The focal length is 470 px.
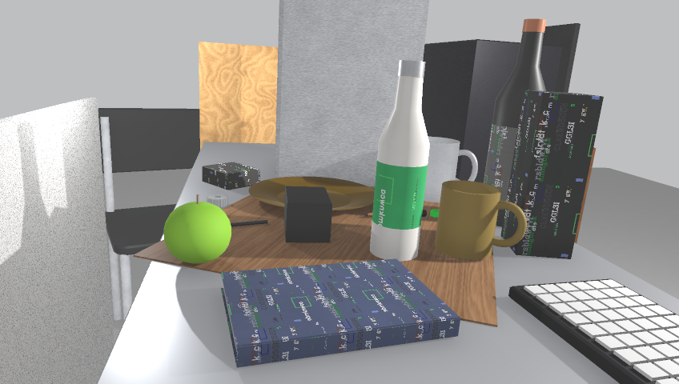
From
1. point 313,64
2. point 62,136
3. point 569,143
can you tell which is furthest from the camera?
point 62,136

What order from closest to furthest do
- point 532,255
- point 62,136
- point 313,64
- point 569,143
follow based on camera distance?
1. point 569,143
2. point 532,255
3. point 313,64
4. point 62,136

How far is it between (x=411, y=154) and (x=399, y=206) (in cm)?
6.1

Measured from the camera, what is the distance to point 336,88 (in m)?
0.862

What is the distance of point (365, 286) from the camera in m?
0.454

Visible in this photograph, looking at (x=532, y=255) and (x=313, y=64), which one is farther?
(x=313, y=64)

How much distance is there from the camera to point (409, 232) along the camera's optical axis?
1.831 feet

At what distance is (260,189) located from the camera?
0.795 metres

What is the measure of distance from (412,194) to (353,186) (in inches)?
12.40

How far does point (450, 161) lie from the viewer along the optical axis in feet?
2.674

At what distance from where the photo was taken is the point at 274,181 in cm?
84.9

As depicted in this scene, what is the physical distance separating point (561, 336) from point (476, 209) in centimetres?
18.6

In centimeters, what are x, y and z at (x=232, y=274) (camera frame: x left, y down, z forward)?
(10.4, 8.0, 46.2)

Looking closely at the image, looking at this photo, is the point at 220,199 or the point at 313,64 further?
the point at 313,64

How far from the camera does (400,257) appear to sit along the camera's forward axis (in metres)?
0.564

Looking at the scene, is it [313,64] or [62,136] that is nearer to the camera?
[313,64]

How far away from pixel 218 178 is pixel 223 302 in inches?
17.03

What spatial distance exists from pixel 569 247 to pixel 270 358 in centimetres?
43.1

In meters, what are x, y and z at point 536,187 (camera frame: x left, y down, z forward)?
(-0.246, -0.005, 0.589)

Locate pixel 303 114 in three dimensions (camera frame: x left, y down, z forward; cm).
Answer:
(6.7, -14.2, 87.1)

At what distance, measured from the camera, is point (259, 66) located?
4.171 ft

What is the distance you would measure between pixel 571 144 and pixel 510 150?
0.121 meters

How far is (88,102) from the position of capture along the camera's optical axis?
3.807 feet
